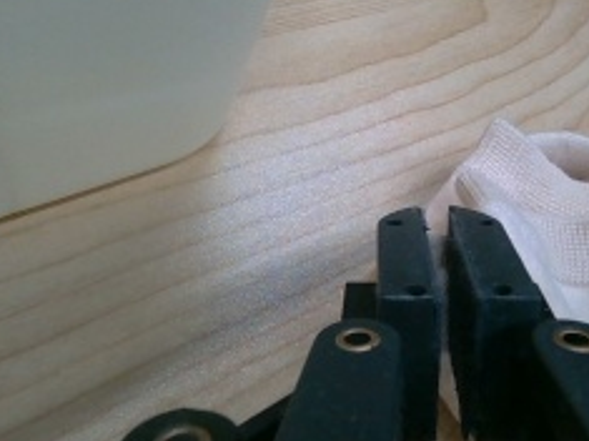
For the spot at pixel (362, 144) versus the pale ankle sock near (582, 216), closer to the camera is the pale ankle sock near (582, 216).
For the spot at pixel (83, 146) versus the spot at pixel (357, 154), closer to the camera is the spot at pixel (83, 146).
In camera coordinates, the spot at pixel (229, 407) has a depth of 4.2 in.
Along the camera's viewing axis, the spot at pixel (159, 279) is 4.6 in out.
